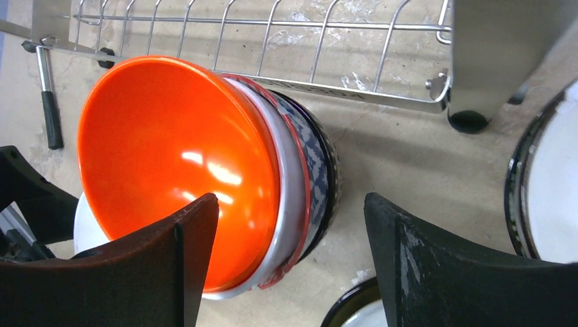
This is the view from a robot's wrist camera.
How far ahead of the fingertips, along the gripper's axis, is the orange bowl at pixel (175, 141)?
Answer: approximately 3 cm
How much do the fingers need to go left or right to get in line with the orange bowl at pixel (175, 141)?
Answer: 6 cm to the left
